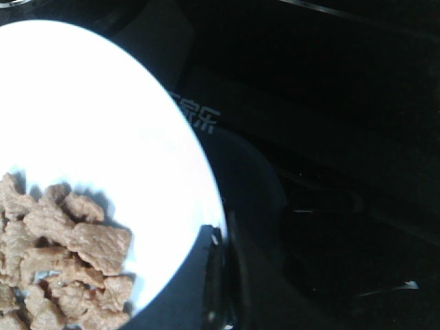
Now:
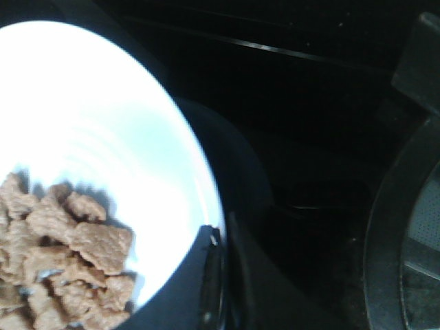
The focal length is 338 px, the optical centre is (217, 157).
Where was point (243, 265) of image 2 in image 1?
on the gripper
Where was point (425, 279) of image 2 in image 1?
out of view
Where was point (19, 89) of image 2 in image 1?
out of view
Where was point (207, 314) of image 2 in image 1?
on the gripper
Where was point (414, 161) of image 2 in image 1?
out of view
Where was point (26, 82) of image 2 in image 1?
out of view
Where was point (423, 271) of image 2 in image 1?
out of view
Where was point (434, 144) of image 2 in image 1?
out of view
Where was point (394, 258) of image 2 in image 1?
out of view
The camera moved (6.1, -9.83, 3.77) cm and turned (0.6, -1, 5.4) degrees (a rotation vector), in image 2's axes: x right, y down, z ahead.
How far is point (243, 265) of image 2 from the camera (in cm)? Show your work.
Match in image 1: it moves with the camera, so can't triangulate
Depth by eye ≈ 8.6 cm
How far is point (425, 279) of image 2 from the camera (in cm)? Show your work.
Match in image 1: out of view, so can't triangulate
Depth by eye ≈ 12.2 cm
